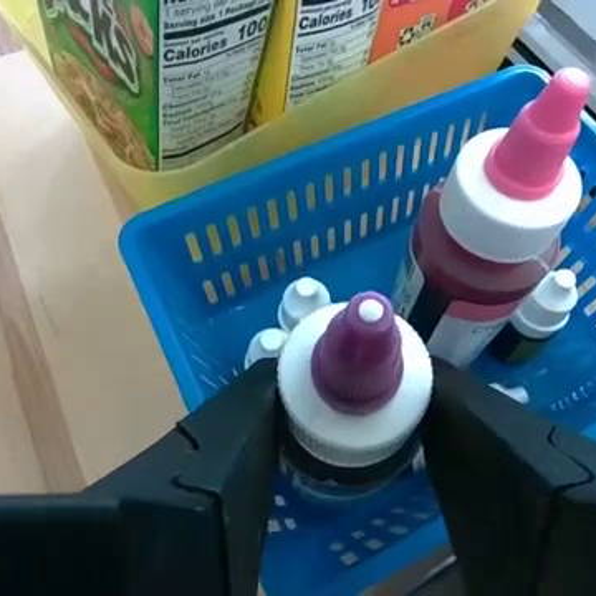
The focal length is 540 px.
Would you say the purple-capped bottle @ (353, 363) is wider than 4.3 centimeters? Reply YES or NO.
NO.

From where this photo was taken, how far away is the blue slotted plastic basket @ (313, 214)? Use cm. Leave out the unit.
18.7

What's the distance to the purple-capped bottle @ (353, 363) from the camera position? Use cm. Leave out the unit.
8.2

